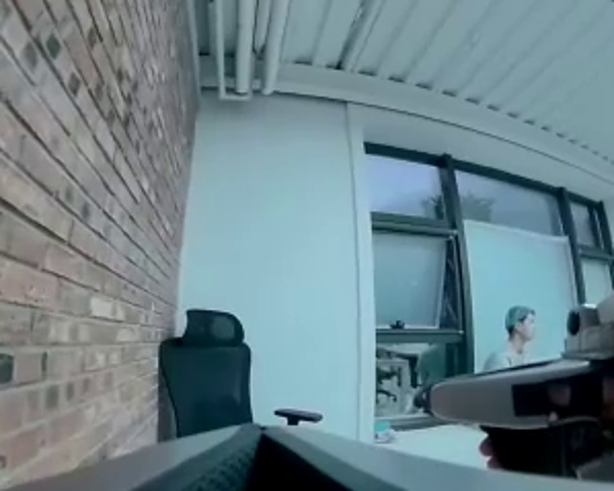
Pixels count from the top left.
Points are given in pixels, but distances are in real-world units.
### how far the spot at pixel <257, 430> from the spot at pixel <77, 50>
Looks like 63.6 centimetres.

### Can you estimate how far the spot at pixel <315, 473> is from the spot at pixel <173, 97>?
My estimate is 143.2 centimetres.

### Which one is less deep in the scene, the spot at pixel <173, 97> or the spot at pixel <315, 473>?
The nearer one is the spot at pixel <315, 473>.

